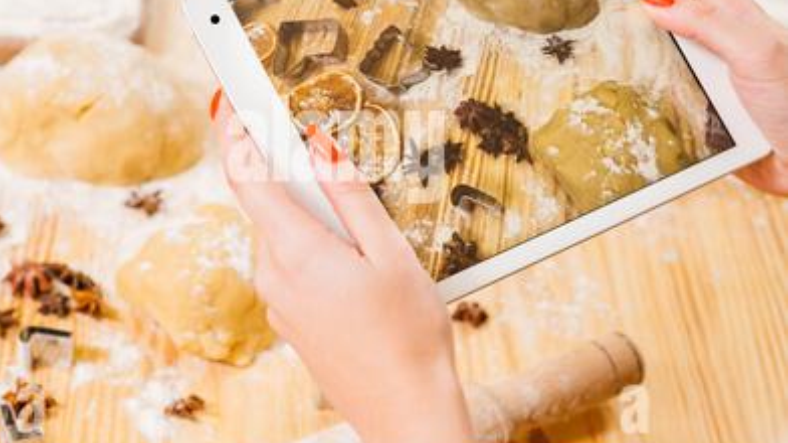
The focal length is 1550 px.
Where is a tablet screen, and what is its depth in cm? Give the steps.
Location: (487, 75)
Edges: (246, 31), (716, 115)
Size in the image = √((716 − 246)² + (115 − 31)²) = 477 px
True size ≈ 23.0 cm
Distance from the camera = focal length × true size / size in the image = 1550 × 23.0 / 477 = 74.7 cm
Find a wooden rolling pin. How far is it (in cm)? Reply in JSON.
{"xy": [519, 397], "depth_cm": 82.9}
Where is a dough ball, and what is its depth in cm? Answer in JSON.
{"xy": [93, 113], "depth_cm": 92.9}
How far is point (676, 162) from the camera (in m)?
0.754
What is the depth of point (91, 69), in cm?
93.3
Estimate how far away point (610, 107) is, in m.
0.756
